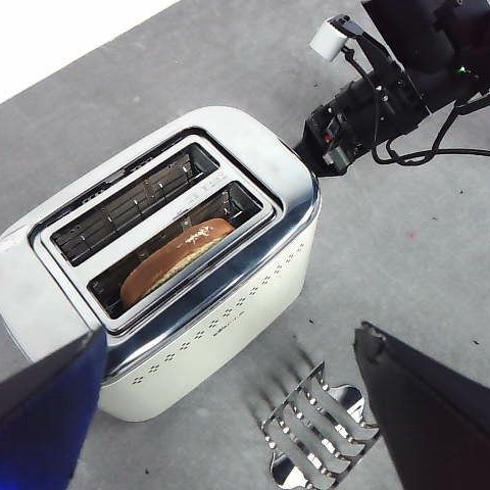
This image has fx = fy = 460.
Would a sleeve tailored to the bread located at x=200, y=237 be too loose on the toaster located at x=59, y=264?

No

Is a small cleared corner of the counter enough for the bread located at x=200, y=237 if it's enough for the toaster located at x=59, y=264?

Yes

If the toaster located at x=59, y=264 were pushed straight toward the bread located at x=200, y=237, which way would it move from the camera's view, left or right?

Right

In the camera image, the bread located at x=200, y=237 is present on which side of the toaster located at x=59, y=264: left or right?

Right

